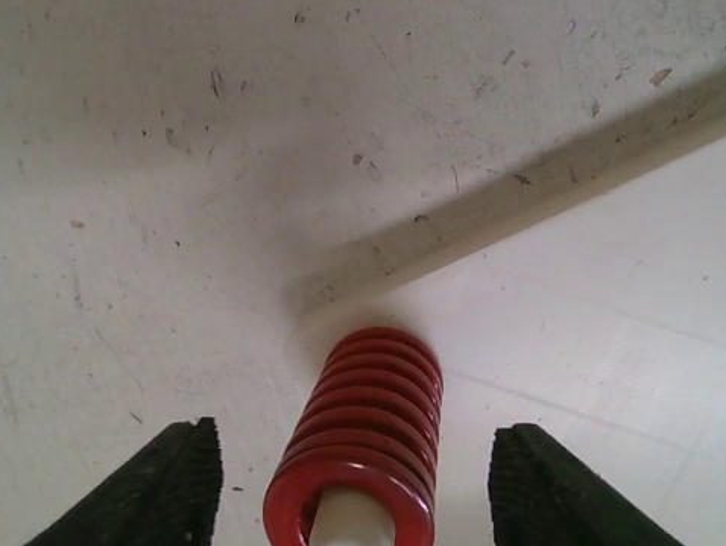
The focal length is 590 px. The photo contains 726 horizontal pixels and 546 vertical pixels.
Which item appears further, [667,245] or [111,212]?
[111,212]

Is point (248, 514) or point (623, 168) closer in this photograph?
point (623, 168)

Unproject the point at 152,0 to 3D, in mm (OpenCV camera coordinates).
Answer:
(-51, -65, 139)

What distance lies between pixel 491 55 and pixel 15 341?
15.7 centimetres

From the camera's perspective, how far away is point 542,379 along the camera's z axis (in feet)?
0.481

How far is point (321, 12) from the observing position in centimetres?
13.5

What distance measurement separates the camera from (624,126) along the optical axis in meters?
0.135

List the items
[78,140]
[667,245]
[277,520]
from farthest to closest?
[78,140]
[667,245]
[277,520]

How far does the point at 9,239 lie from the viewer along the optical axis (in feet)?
0.541

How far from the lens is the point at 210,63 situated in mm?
142

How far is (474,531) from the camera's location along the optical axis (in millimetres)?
178

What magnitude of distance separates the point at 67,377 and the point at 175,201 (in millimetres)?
68

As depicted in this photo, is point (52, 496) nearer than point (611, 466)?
No

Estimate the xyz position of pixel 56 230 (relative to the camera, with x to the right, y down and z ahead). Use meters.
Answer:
(-0.085, -0.012, 0.162)

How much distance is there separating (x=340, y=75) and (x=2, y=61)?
0.291 feet

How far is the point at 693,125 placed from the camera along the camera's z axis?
133 millimetres

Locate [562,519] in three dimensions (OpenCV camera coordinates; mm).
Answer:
(24, 29, 72)

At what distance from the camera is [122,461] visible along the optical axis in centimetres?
18.6

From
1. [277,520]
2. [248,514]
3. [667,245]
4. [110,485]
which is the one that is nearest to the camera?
[110,485]

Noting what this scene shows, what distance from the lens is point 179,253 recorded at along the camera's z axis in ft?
0.524

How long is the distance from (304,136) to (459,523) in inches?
4.74

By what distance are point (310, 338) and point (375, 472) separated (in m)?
0.069

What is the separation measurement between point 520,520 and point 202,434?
49mm
